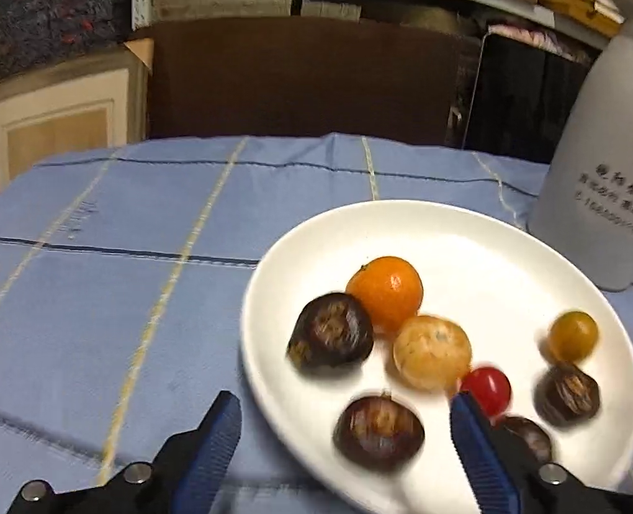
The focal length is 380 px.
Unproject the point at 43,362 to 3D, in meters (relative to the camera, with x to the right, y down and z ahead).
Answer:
(-0.181, 0.062, 0.197)

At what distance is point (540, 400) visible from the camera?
18.6 centimetres

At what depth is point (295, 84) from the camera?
0.95m

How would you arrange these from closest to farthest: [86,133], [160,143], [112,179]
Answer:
1. [112,179]
2. [160,143]
3. [86,133]

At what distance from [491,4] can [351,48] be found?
1.423 feet

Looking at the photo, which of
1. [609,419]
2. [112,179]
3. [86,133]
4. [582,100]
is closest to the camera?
[609,419]

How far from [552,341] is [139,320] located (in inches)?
10.78

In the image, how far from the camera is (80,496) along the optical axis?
6.5cm

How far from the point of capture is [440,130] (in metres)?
1.02

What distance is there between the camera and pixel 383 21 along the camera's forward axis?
925 millimetres

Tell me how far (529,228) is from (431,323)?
0.25 metres

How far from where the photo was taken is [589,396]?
0.17 metres

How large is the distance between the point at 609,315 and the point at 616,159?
0.14 meters

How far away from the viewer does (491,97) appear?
0.92m

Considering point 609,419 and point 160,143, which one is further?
point 160,143

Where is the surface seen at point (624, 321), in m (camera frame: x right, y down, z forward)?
(0.283, 0.050, 0.264)

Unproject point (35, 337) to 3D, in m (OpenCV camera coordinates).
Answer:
(-0.199, 0.049, 0.211)

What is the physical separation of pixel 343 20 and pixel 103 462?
1.03 meters

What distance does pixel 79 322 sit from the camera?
0.23 meters

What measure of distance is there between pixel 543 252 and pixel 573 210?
0.07 meters

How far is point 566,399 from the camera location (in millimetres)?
169

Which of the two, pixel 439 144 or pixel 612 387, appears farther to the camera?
pixel 439 144

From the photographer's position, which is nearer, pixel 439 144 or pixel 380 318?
pixel 380 318
